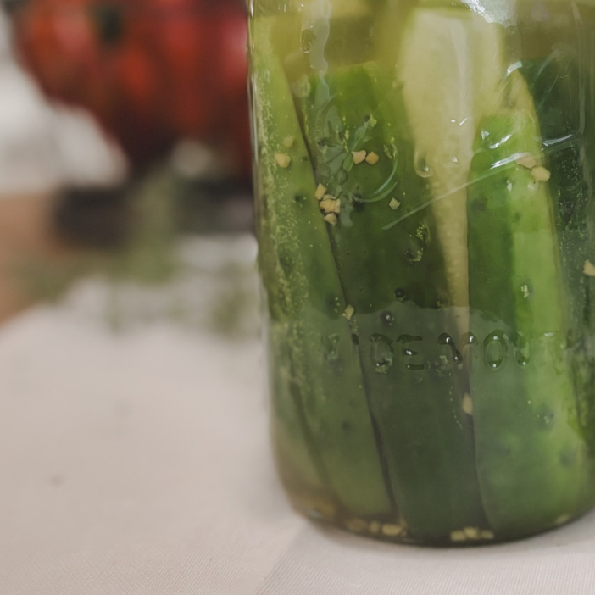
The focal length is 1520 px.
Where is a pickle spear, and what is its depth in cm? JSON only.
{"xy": [309, 293], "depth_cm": 35.8}
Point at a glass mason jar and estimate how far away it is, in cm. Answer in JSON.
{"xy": [446, 139], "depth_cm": 33.8}
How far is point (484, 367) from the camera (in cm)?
34.9
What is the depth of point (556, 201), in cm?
34.9
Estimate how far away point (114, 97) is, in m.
0.572
